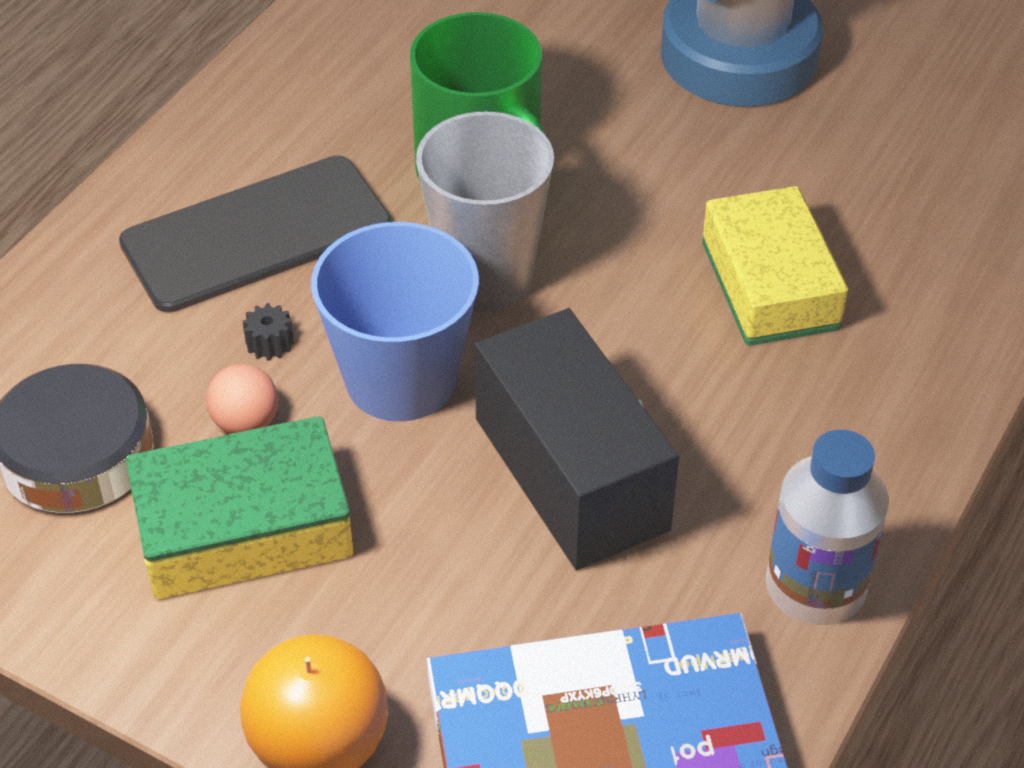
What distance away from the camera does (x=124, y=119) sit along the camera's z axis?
2.192 metres

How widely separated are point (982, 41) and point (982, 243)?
199mm

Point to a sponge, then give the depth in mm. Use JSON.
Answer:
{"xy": [239, 507], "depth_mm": 987}

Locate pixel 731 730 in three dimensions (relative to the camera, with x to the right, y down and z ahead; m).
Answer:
(0.106, 0.168, 0.924)

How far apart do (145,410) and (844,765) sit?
32.80 inches

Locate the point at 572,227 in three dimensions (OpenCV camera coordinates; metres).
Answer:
(0.038, -0.097, 1.183)

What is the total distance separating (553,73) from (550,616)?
43.8cm

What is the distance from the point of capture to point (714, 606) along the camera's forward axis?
0.996 m

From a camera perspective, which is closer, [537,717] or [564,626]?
[537,717]

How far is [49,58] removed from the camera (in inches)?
89.14

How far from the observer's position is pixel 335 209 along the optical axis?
1181mm

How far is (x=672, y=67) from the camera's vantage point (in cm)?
126.5

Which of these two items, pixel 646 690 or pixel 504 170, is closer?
pixel 646 690

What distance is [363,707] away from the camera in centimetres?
89.3

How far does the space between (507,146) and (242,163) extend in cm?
20.1

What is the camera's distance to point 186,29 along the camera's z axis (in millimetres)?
2301

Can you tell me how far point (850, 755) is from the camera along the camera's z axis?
164.8cm

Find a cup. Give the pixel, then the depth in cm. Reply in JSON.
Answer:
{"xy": [396, 301], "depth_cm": 109.9}
